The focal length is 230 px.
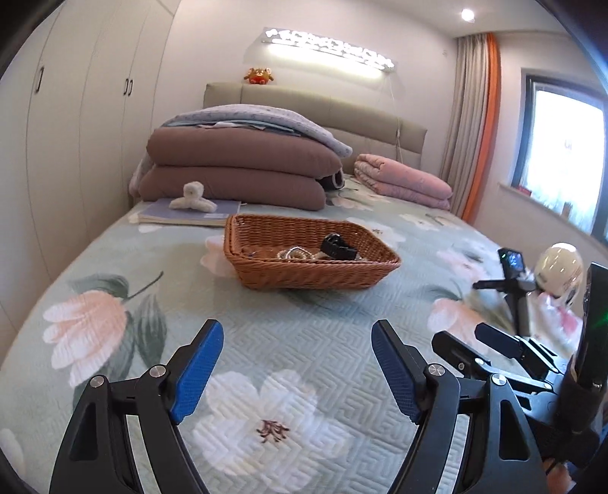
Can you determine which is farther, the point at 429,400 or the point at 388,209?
the point at 388,209

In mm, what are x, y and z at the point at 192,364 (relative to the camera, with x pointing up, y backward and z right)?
(-42, -80, -43)

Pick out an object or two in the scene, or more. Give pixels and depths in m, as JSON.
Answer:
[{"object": "notebook", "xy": [190, 217], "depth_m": 0.524}]

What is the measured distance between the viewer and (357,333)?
0.303 meters

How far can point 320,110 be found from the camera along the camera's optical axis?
152.0 centimetres

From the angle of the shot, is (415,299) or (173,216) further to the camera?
(173,216)

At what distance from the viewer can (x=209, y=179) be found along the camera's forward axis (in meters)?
0.633

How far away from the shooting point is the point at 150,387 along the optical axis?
62 millimetres

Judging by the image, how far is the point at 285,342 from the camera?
10.75 inches

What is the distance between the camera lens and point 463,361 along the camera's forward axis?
0.118 m

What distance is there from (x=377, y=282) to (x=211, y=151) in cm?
57.5

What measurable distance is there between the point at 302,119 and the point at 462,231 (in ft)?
3.272

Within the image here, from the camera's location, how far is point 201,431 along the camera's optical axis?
6.13 inches

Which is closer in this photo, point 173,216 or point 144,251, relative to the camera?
point 144,251

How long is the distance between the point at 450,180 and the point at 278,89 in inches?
71.99

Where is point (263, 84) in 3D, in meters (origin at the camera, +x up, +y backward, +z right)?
(1.366, -1.443, -0.276)

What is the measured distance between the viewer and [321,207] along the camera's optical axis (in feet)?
2.480

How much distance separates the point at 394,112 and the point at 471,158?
0.838 m
